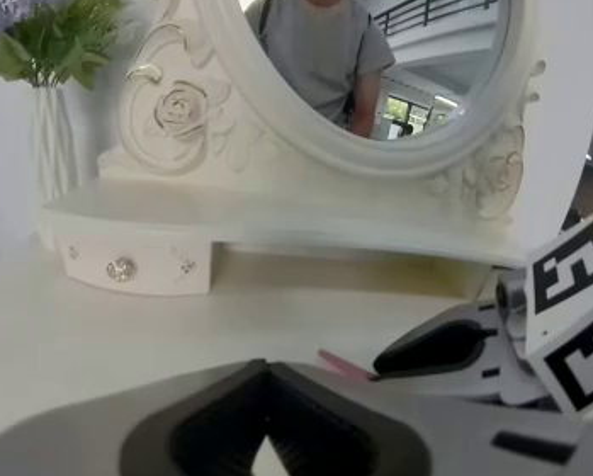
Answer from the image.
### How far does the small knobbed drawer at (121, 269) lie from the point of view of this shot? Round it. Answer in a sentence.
Seen from the camera, the small knobbed drawer at (121, 269) lies at a depth of 21 cm.

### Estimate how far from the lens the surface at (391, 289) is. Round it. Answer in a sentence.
The camera sees the surface at (391, 289) at a depth of 36 cm.

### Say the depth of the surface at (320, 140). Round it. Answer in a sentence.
The depth of the surface at (320, 140) is 31 cm.

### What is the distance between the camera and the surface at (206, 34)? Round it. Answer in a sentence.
The surface at (206, 34) appears at a camera distance of 23 cm.

